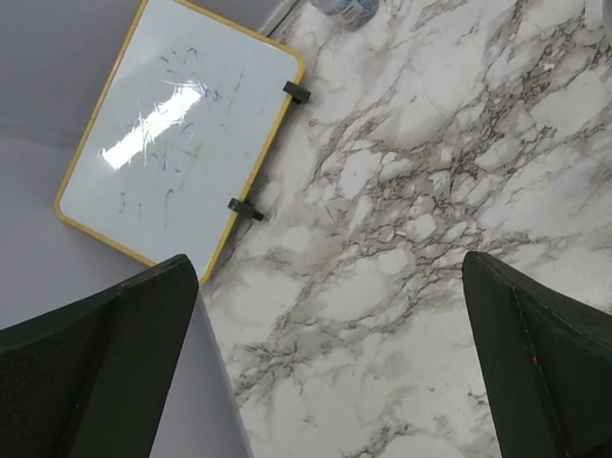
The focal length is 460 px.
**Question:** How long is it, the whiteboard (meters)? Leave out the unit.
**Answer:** 0.296

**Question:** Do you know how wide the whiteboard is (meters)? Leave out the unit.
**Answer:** 0.210

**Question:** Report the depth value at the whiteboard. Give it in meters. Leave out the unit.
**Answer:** 0.533

